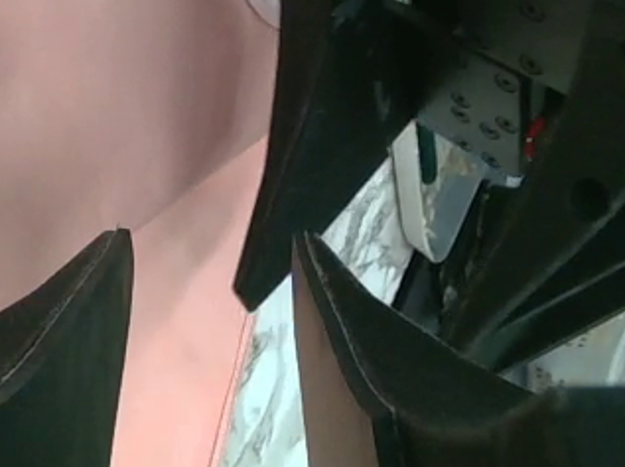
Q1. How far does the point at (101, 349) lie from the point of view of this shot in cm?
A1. Maybe 10.9 centimeters.

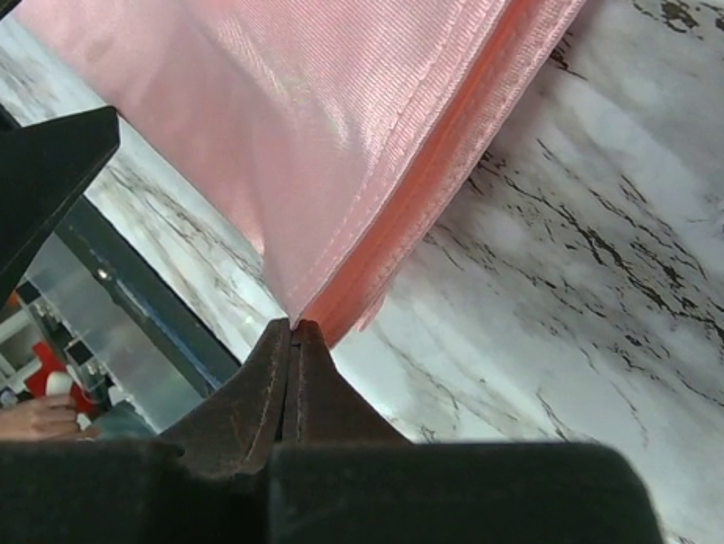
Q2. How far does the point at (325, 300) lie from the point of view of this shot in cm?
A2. Maybe 14.4 centimeters.

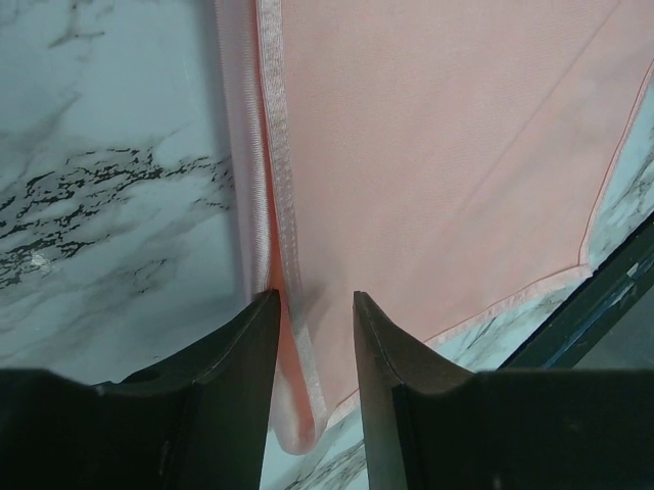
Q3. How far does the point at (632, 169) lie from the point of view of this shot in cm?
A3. Maybe 27.9 centimeters.

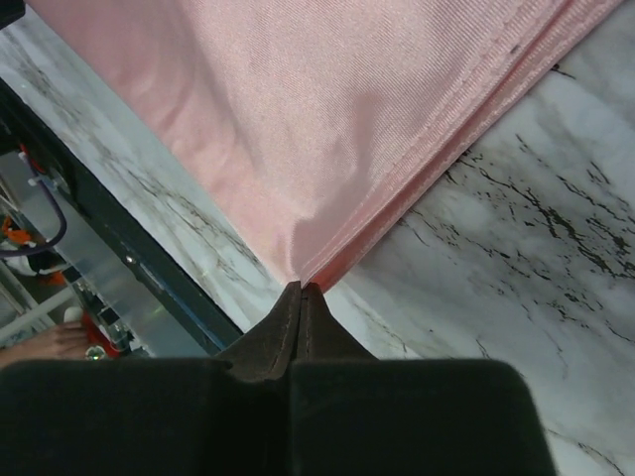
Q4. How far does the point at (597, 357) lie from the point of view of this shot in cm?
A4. Maybe 10.8 centimeters.

